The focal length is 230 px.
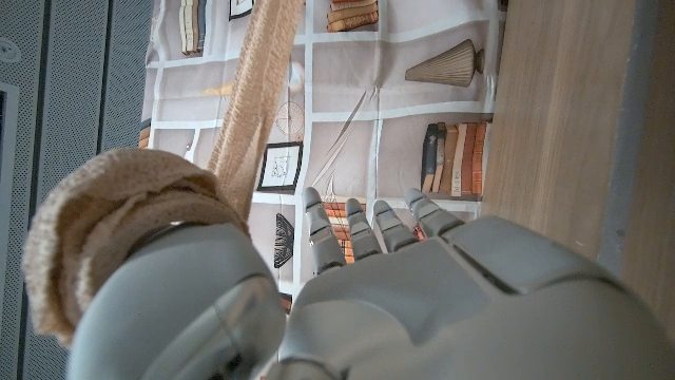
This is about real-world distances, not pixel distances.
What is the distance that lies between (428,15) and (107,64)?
4.636 ft

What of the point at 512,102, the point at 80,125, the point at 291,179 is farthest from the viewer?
the point at 80,125

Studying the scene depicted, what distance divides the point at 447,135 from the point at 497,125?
0.078 m

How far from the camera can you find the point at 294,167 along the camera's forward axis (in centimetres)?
53.4

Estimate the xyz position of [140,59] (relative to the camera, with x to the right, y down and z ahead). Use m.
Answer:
(-0.994, -0.650, 1.224)

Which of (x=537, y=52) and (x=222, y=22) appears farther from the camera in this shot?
(x=222, y=22)

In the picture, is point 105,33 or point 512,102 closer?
point 512,102

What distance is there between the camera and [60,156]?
39.34 inches

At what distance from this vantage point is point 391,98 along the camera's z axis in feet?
1.591

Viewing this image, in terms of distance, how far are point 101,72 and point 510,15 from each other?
1.549 meters

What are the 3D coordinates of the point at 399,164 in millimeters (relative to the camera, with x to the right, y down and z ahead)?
(135, -58, 471)

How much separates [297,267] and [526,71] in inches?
19.80

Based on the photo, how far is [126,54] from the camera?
1162mm

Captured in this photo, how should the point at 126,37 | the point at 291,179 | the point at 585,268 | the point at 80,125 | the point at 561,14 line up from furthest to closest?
the point at 126,37
the point at 80,125
the point at 291,179
the point at 561,14
the point at 585,268

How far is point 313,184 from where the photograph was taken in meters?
0.513

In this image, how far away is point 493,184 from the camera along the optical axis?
1.291ft

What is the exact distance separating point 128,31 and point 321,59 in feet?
4.177

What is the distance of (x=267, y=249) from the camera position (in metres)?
0.545

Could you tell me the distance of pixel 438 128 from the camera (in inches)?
17.65

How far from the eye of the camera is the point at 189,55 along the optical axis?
633 mm

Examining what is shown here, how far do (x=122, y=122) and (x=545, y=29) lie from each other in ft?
5.232

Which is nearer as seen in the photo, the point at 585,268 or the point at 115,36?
the point at 585,268

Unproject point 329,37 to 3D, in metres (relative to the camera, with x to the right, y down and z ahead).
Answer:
(-0.004, -0.308, 0.499)
